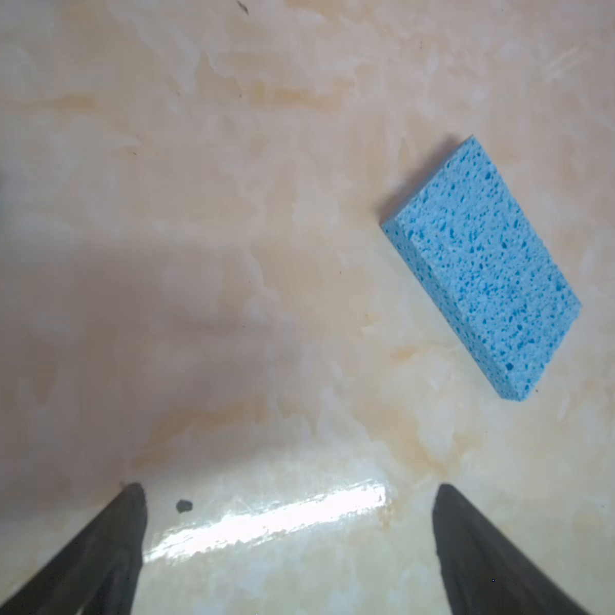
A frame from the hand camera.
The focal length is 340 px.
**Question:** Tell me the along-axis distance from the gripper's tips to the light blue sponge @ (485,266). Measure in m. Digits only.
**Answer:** 0.115

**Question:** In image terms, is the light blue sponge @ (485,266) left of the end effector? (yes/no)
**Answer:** No

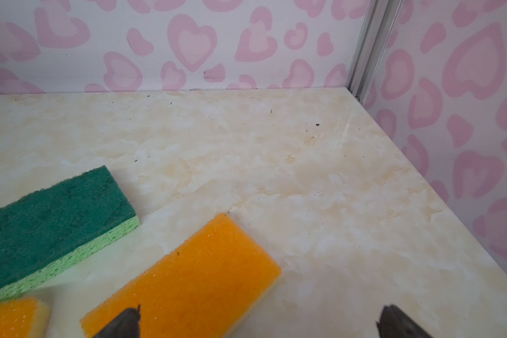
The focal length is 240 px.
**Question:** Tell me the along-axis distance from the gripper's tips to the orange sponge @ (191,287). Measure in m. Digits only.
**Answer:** 0.059

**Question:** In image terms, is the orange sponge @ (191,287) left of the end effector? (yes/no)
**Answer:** Yes

